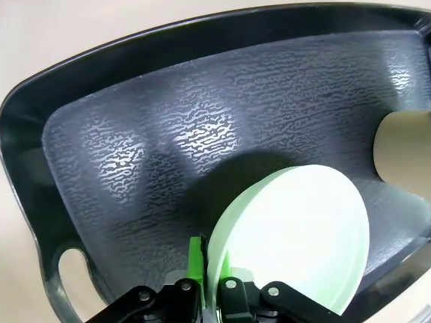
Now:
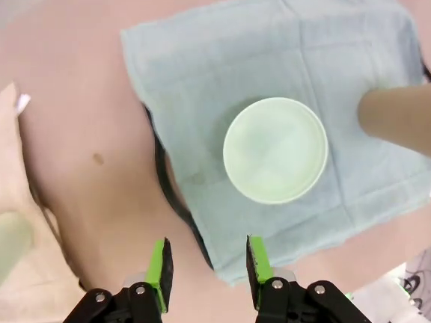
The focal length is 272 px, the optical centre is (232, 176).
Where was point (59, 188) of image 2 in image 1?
out of view
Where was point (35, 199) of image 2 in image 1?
out of view
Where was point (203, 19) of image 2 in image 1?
[122, 3]
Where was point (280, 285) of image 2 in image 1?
on the gripper
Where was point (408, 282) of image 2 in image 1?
hidden
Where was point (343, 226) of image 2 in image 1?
hidden
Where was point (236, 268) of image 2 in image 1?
out of view
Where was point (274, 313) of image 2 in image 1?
on the gripper
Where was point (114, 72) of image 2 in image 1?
out of view
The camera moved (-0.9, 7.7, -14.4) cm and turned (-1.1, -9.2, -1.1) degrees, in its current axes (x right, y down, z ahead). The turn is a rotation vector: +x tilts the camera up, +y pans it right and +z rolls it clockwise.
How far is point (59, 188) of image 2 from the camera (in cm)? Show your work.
Same point in image 1: out of view, so can't triangulate
Depth by eye ≈ 30.8 cm
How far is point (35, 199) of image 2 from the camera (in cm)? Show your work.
Same point in image 1: out of view, so can't triangulate
Depth by eye ≈ 28.9 cm
